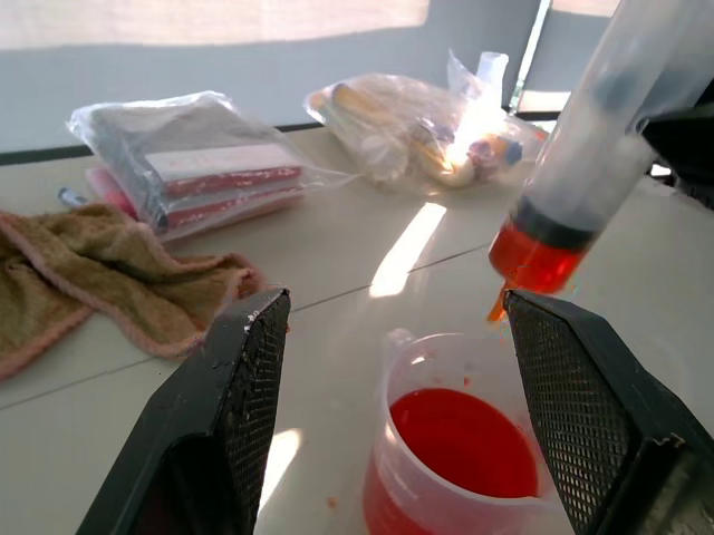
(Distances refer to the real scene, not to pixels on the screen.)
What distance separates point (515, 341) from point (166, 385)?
74 millimetres

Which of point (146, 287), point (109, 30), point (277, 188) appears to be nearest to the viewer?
point (146, 287)

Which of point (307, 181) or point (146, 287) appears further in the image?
point (307, 181)

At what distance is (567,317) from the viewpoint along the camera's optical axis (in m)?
0.08

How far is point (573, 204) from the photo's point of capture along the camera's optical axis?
174 millimetres

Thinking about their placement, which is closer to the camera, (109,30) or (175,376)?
(175,376)

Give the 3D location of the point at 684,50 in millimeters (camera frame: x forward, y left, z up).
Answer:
(133, -101, 68)

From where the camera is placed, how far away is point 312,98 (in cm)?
72.7

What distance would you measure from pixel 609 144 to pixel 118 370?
34.1cm

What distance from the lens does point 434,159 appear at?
600mm

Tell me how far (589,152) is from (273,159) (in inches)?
15.52

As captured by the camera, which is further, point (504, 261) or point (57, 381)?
point (57, 381)

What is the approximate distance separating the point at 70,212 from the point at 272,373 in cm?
44.2

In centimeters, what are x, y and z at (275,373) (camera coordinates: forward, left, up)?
(8.5, 1.6, -2.0)

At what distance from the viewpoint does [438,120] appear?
627mm

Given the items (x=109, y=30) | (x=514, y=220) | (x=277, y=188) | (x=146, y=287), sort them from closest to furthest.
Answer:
(x=514, y=220) → (x=146, y=287) → (x=277, y=188) → (x=109, y=30)

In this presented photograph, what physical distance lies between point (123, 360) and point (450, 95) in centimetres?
59.1

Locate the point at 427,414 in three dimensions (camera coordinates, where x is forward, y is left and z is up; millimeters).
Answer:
(252, -41, -84)

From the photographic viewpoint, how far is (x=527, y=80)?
1.14 meters

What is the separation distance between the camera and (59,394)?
30.5 centimetres

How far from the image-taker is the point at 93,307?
0.36 metres

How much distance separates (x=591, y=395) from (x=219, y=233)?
17.85 inches

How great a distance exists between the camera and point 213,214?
0.44 m
